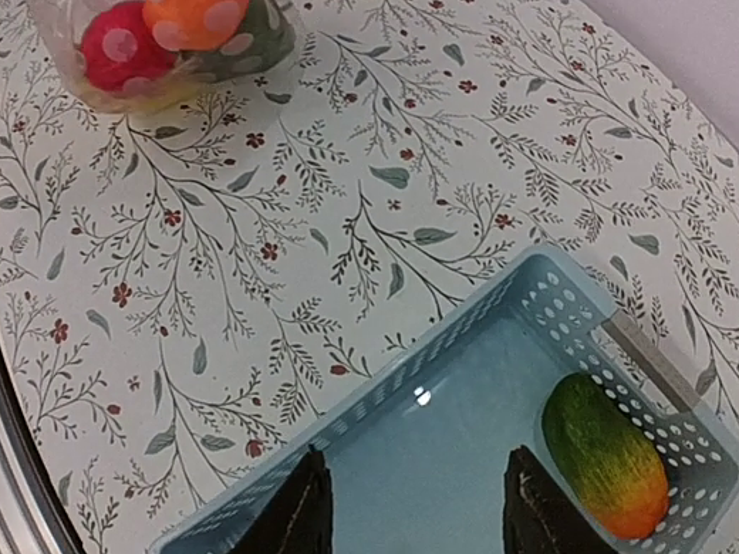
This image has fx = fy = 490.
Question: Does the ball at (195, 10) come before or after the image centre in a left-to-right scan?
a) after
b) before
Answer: b

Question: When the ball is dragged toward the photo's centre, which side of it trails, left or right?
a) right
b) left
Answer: b

